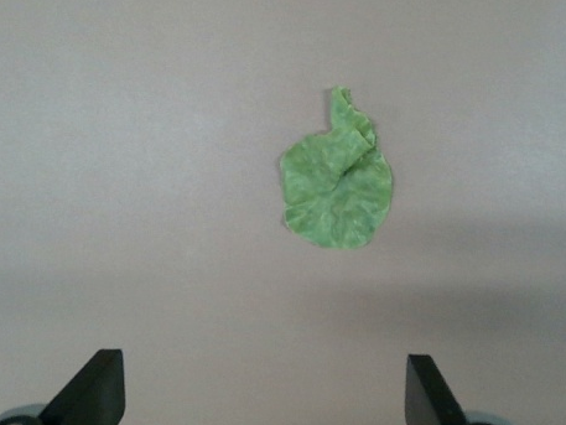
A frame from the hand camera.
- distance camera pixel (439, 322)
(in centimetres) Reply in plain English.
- Roughly 46.1 centimetres.
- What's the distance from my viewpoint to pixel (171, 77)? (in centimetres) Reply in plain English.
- Maybe 45.7 centimetres.
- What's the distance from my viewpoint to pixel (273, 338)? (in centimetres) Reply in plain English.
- Its depth is about 47.0 centimetres.
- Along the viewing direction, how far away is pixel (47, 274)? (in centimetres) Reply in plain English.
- I'd estimate 47.6 centimetres.
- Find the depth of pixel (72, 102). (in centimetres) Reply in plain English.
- The depth is 46.2 centimetres.
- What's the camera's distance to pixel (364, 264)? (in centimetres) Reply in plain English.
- Close to 46.1 centimetres.
